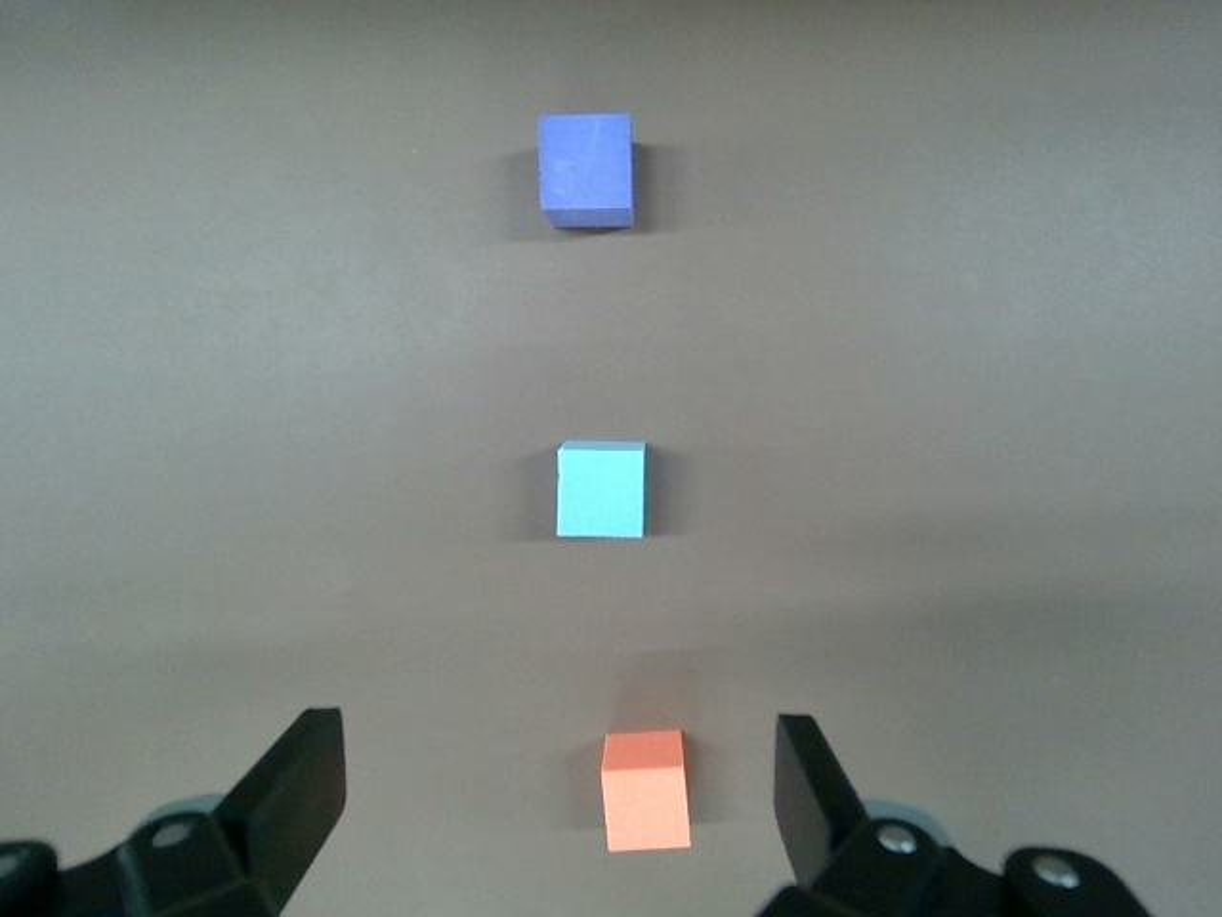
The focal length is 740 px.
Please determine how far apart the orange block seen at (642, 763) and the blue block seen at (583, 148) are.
That's roughly 17.0 in.

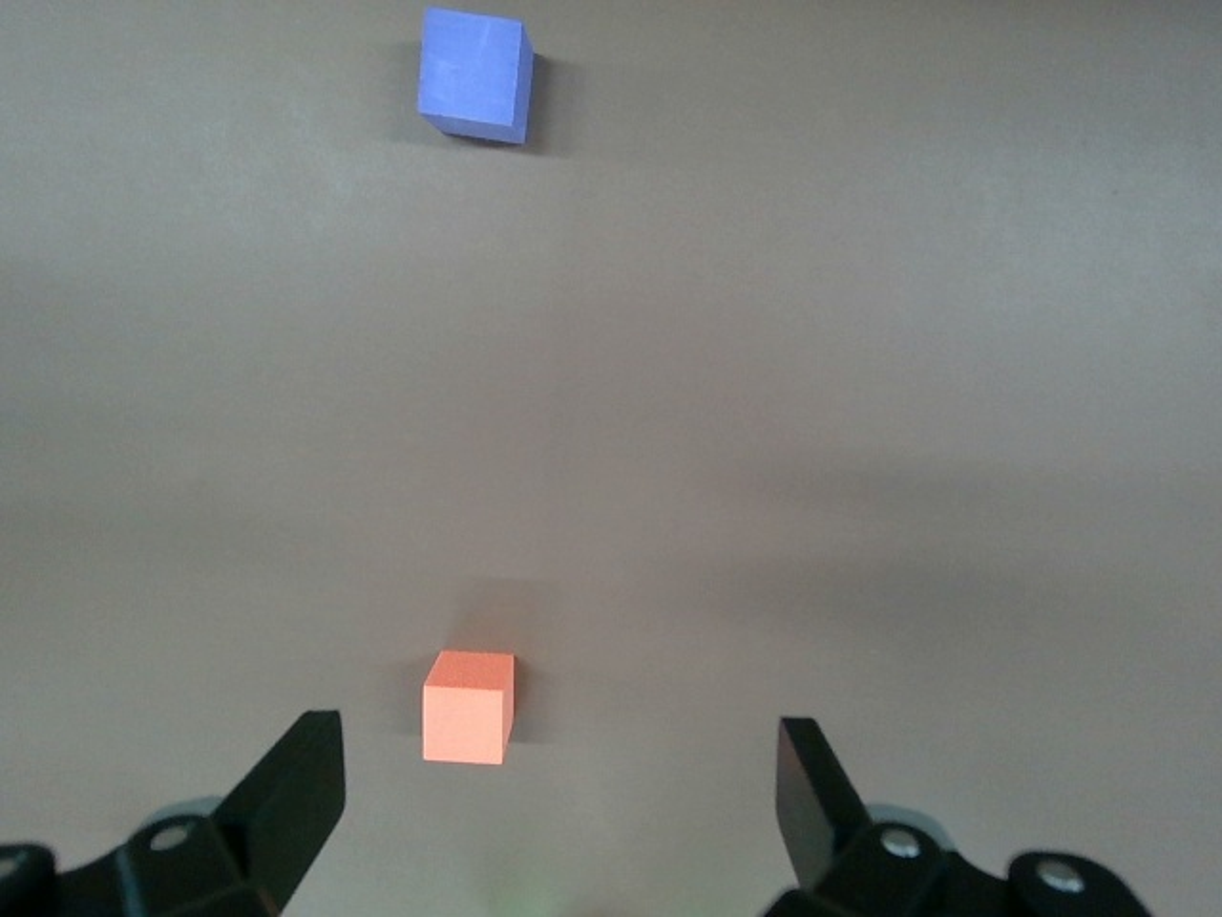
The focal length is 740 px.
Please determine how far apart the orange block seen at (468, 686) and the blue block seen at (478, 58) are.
That's roughly 17.0 in.

